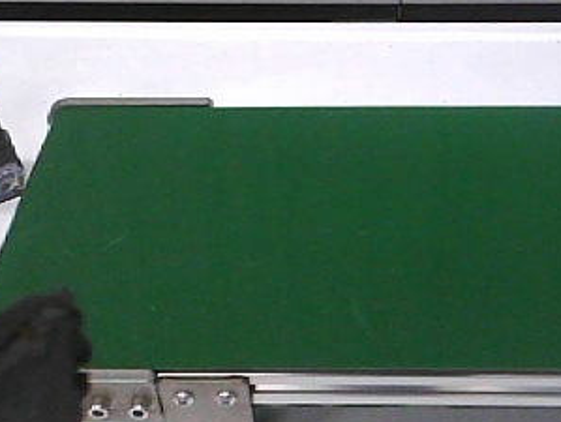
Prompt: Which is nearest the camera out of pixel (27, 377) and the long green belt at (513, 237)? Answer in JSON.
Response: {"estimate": "pixel (27, 377)"}

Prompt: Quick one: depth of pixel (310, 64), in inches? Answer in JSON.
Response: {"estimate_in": 22.8}

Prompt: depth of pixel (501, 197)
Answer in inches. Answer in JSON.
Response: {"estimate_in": 15.6}

